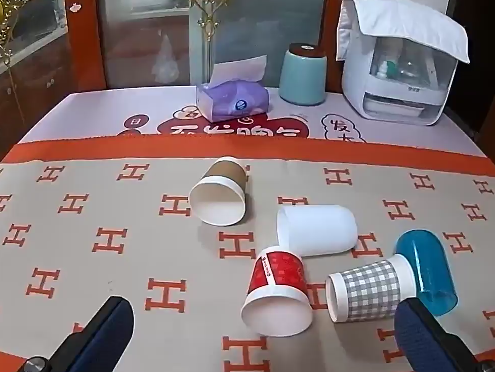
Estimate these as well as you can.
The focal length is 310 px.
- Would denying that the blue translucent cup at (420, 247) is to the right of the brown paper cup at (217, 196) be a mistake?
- yes
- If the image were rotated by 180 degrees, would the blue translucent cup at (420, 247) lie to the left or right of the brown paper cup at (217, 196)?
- left
